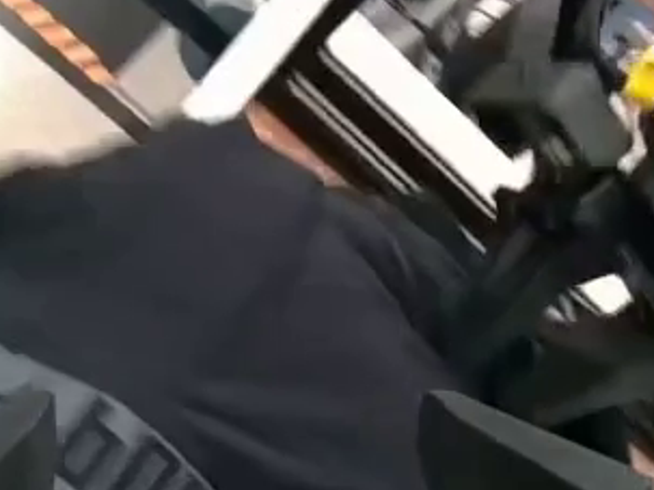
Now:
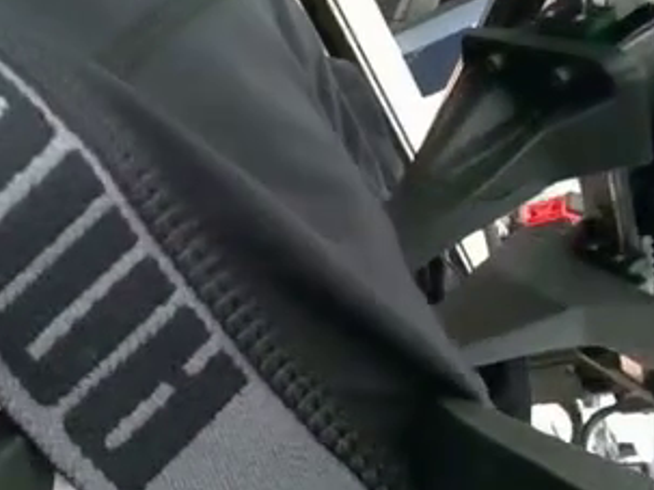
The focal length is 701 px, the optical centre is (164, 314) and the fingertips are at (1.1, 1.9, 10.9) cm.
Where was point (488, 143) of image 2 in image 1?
[518, 268]
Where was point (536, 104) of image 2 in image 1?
[546, 238]
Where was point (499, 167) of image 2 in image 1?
[528, 283]
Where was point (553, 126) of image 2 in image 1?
[552, 258]
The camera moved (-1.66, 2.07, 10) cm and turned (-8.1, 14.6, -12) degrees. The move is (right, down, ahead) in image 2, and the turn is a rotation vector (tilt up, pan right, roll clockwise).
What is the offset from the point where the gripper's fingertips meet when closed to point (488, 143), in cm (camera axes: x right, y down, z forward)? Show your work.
In image 1: (518, 268)
Lens distortion: small
Without the rotation = (518, 268) rotated by (8.1, -14.6, 12) degrees = (331, 227)
Parallax in x = 331 - 488 = -157 px
Pixels from centre = 331 - 164 = 167 px
Depth = (focal length · move right - pixels from centre · move ahead) / parallax = (701 · (-1.66) - 167 · 10) / (-157) = (-1163.66 - 1670) / (-157) = -2833.66 / (-157) = 18.0 cm
Right of the camera = (x - centre x) · depth / focal length = (488 - 164) · 18.0 / 701 = 8.3 cm
Down from the camera = (y - centre y) · depth / focal length = (143 - 314) · 18.0 / 701 = -4.4 cm
From the fingertips = (right, down, depth) - fingertips = (8.3, -4.4, 18.0) - (1.1, 1.9, 10.9) = (7.2, -6.3, 7.1) cm
Between the fingers? no
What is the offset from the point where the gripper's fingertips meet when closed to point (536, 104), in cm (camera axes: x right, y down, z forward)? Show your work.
In image 1: (546, 238)
Lens distortion: small
Without the rotation = (546, 238) rotated by (8.1, -14.6, 12) degrees = (360, 206)
Parallax in x = 360 - 536 = -176 px
Pixels from centre = 360 - 164 = 196 px
Depth = (focal length · move right - pixels from centre · move ahead) / parallax = (701 · (-1.66) - 196 · 10) / (-176) = (-1163.66 - 1960) / (-176) = -3123.66 / (-176) = 17.7 cm
Right of the camera = (x - centre x) · depth / focal length = (536 - 164) · 17.7 / 701 = 9.4 cm
Down from the camera = (y - centre y) · depth / focal length = (104 - 314) · 17.7 / 701 = -5.3 cm
From the fingertips = (right, down, depth) - fingertips = (9.4, -5.3, 17.7) - (1.1, 1.9, 10.9) = (8.3, -7.2, 6.8) cm
Between the fingers? no
